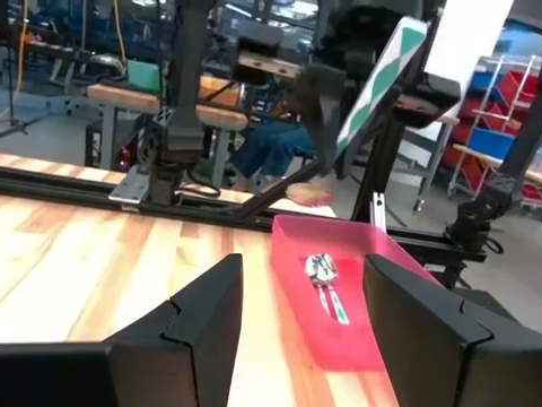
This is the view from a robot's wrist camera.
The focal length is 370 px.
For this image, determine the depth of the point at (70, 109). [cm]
442.7 cm

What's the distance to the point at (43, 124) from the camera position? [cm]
380.1 cm

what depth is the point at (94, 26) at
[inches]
158.7 in

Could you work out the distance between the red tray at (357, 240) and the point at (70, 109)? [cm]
475.9 cm

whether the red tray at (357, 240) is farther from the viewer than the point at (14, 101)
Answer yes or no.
no

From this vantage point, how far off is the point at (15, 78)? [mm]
4148 mm

